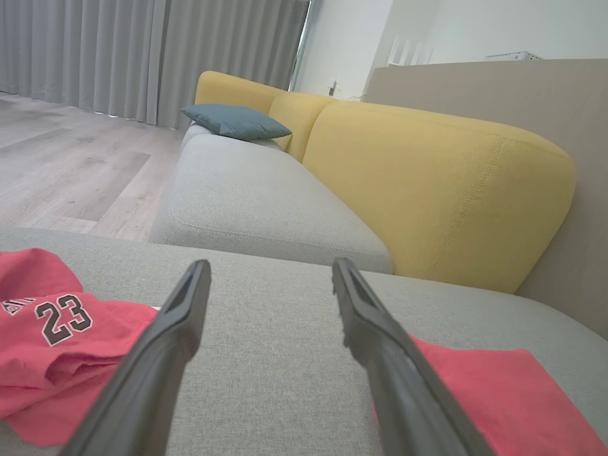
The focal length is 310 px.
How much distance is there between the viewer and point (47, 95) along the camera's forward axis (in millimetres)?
2915

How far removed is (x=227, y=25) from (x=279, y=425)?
3817mm

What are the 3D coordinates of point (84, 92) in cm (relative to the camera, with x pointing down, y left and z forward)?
(-142.7, 228.8, 301.4)

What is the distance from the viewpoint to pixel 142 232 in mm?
1147

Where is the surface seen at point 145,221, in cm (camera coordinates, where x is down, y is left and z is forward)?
(-2.9, 66.2, 123.7)

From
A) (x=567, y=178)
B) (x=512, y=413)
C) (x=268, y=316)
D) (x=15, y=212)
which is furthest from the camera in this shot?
(x=15, y=212)

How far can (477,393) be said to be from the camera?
0.829ft

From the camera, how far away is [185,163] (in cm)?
97.6

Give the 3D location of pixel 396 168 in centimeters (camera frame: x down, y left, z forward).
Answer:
(-16.6, -25.7, 91.1)

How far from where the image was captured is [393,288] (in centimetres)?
49.8

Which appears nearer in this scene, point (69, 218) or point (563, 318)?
point (563, 318)

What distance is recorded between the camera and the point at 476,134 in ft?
2.374

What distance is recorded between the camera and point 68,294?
215 mm

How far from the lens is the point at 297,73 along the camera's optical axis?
3404mm

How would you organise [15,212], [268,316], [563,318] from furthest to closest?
[15,212], [563,318], [268,316]

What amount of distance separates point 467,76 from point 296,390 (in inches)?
50.81

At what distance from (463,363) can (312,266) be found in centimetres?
26.7

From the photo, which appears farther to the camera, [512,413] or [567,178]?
[567,178]

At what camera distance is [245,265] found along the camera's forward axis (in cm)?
44.2

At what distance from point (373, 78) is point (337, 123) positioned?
2.166 ft

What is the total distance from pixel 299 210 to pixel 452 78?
91.2 cm

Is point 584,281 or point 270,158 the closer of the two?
point 584,281

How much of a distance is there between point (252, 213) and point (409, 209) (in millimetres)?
406
